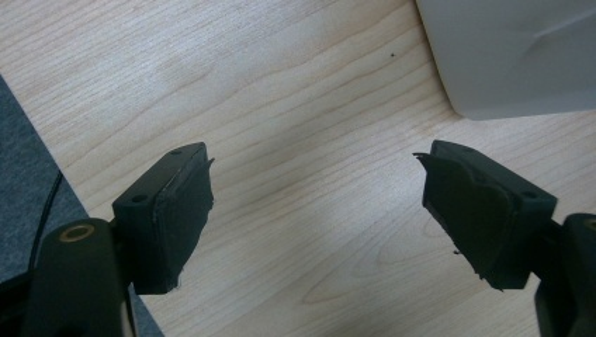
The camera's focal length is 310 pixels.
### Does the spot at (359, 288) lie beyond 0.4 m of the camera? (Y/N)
N

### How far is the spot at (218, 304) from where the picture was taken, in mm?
~163 mm

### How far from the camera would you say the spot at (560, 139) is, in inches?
~6.9 in

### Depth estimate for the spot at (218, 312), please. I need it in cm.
~16.3 cm

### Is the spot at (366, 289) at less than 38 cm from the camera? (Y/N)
Y

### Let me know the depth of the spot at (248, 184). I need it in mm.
~160 mm

